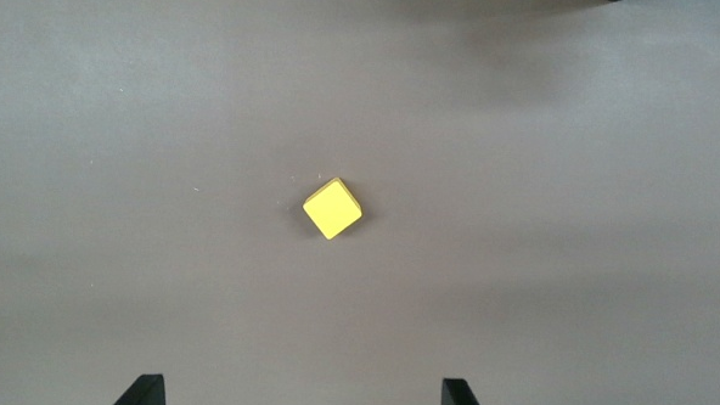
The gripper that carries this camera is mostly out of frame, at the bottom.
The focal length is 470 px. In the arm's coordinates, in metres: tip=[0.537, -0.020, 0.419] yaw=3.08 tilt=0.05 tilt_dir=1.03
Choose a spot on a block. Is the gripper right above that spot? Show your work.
Block: pixel (331, 207)
Spot straight below the gripper: (333, 218)
Gap right in the image ≈ -0.003 m
Gap up in the image ≈ 0.013 m
Image right, in the arm's axes = (cos(yaw), sin(yaw)) = (cos(3.08), sin(3.08)) = (-0.998, 0.062)
Image up, in the arm's axes = (-sin(yaw), cos(yaw)) = (-0.062, -0.998)
Move = gap right × image right + gap up × image up = -0.003 × (-0.998, 0.062) + 0.013 × (-0.062, -0.998) = (0.002, -0.013) m
Goal = tip + move = (0.537, -0.020) + (0.002, -0.013) = (0.539, -0.033) m
Distance to move = √(0.002² + (-0.013)²) = 0.013 m
Lined up (within 0.02 m)? 0.013 < 0.02, so yes
